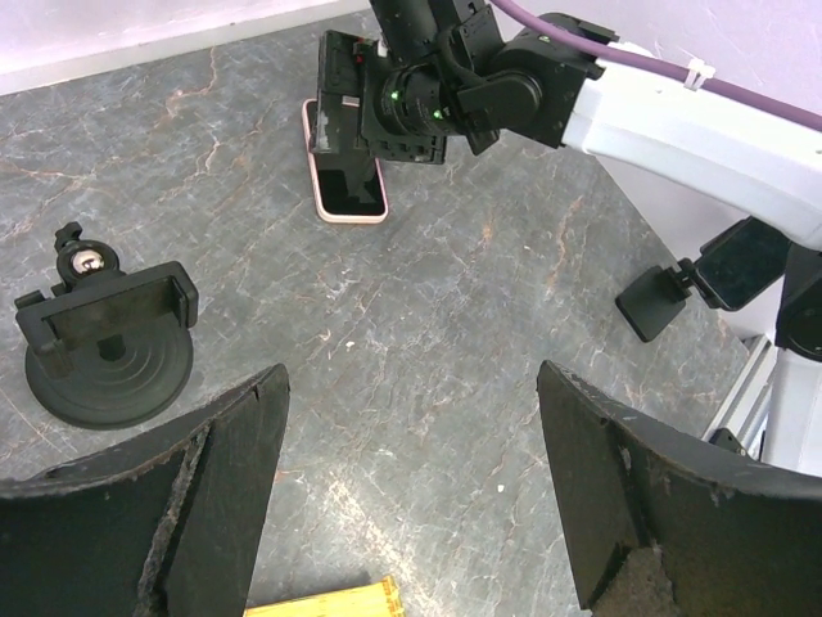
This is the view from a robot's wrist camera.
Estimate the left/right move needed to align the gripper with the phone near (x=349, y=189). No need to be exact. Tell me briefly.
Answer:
7 centimetres left.
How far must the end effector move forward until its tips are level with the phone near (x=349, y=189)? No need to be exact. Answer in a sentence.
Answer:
That'd be 36 centimetres.
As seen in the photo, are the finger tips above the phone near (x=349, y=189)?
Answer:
No.
